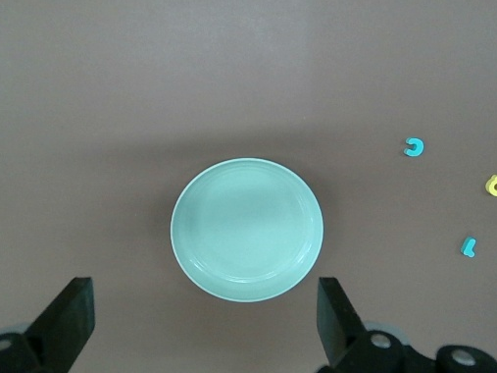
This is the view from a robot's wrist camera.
(1) the plate how wide
Solution: Roughly 196 millimeters.
(2) What is the distance between the camera and the plate?
Solution: Roughly 510 millimeters.
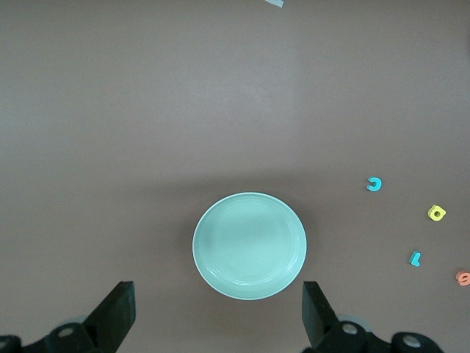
(3) What is the distance between the camera and the plate?
Solution: Roughly 512 millimeters.
